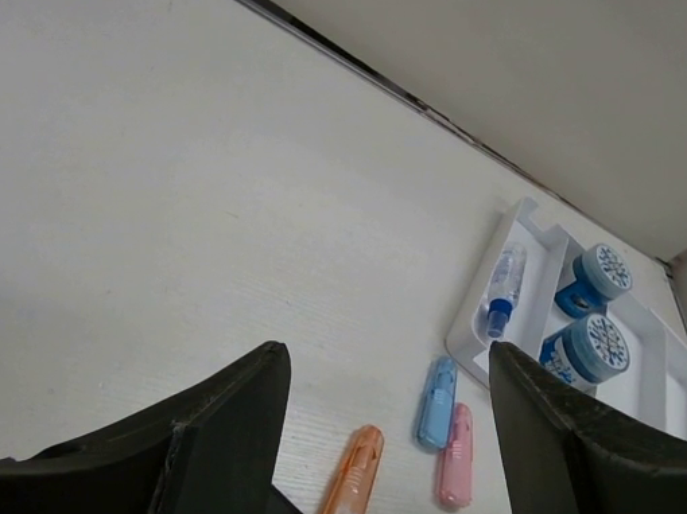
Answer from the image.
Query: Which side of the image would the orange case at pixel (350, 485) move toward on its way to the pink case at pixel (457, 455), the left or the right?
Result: right
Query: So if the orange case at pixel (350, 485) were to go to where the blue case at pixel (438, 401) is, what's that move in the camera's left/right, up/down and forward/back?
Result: right by 0.062 m, up by 0.038 m, forward by 0.081 m
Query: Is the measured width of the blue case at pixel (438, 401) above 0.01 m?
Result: yes
